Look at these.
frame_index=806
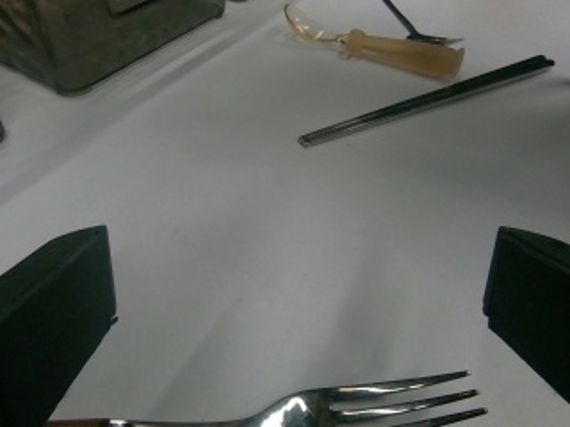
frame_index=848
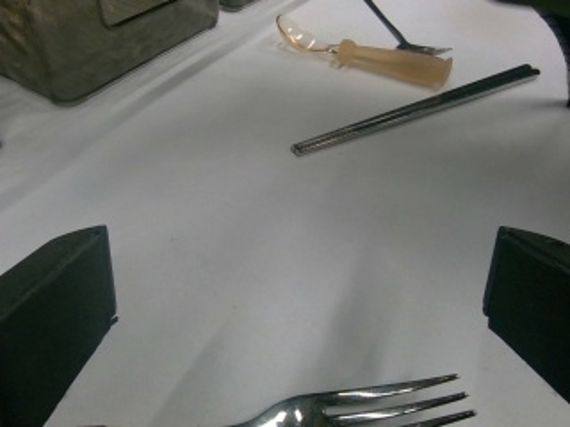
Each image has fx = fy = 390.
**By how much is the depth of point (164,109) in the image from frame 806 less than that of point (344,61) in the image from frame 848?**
7.2 cm

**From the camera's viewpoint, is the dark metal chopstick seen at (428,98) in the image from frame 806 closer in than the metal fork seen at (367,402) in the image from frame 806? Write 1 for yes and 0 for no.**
0

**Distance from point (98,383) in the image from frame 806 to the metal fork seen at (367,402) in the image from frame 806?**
8.4 cm

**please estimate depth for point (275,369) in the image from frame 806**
12.5 cm

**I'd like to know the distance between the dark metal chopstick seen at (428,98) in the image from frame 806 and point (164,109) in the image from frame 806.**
16.0 cm

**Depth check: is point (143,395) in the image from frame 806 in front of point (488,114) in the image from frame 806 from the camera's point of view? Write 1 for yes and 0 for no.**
1

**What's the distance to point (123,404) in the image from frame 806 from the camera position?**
11.1 cm

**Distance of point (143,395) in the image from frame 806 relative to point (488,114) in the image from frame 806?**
24.8 cm

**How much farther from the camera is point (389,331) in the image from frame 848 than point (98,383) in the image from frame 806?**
3.2 cm

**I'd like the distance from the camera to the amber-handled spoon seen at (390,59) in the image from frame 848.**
27.3 cm

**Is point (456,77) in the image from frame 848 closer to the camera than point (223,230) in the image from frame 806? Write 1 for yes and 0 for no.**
0

